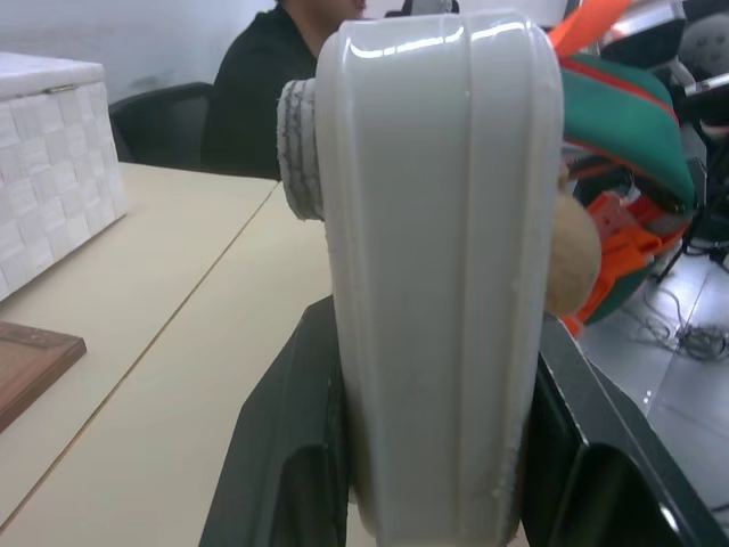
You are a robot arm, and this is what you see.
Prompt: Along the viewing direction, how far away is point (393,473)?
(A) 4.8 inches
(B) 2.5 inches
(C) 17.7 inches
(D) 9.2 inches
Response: B

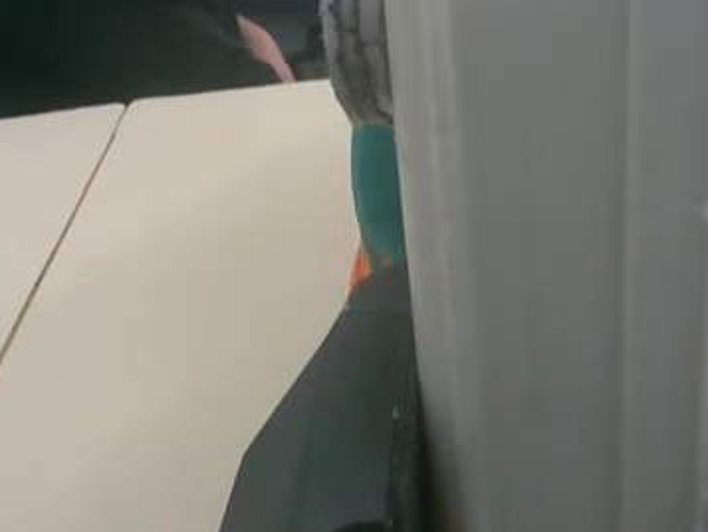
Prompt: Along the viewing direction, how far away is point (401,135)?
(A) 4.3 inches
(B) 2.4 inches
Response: B

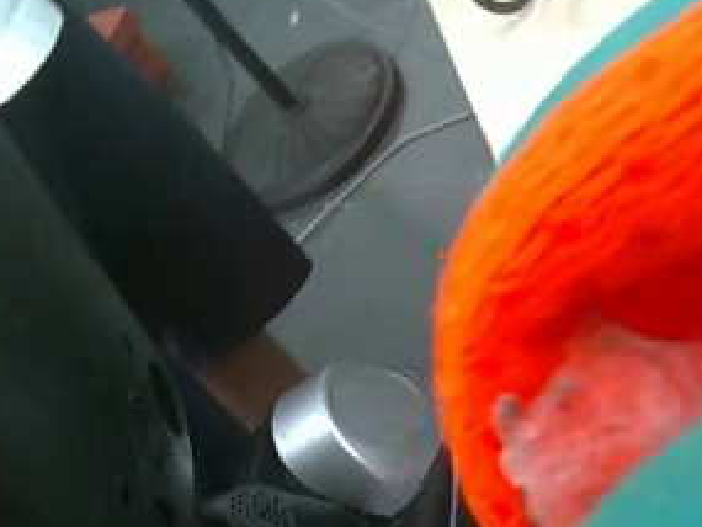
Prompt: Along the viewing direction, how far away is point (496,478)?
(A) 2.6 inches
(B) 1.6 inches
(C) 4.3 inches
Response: A

